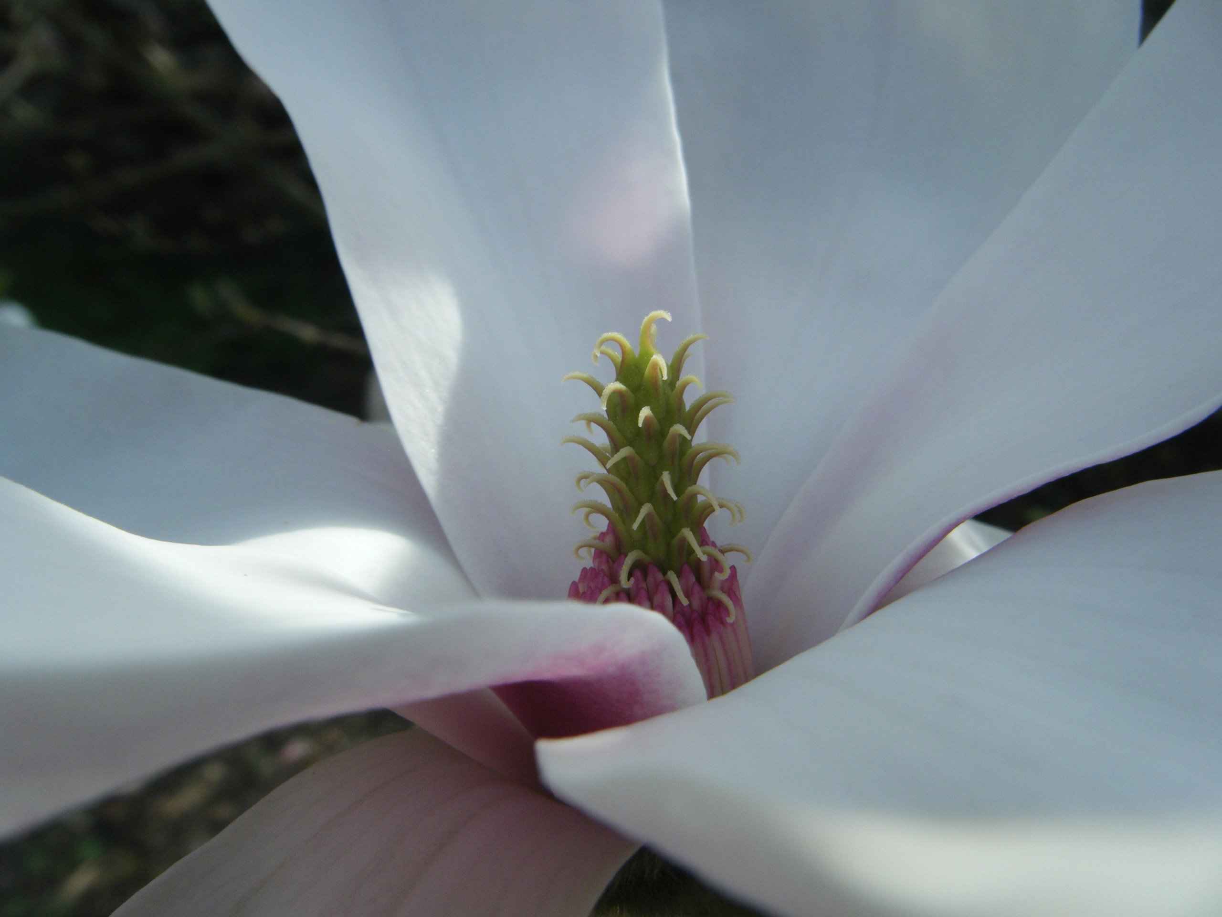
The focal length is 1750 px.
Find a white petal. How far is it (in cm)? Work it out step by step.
Pixel: (947, 557)
Edge pixels: (879, 603), (996, 526)
Apparent size = √((996 − 879)² + (603 − 526)²) = 140 px
Actual size ≈ 1.0 cm
Depth = focal length × actual size ÷ apparent size = 1750 × 1.0 ÷ 140 = 12.5 cm
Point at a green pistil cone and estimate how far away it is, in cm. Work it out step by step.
Pixel: (653, 451)
Edge pixels: (645, 317), (665, 571)
Apparent size = √((665 − 645)² + (571 − 317)²) = 255 px
Actual size ≈ 1.8 cm
Depth = focal length × actual size ÷ apparent size = 1750 × 1.8 ÷ 255 = 12.4 cm
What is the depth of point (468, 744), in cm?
11.2
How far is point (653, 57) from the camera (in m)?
0.134
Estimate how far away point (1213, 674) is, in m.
0.093
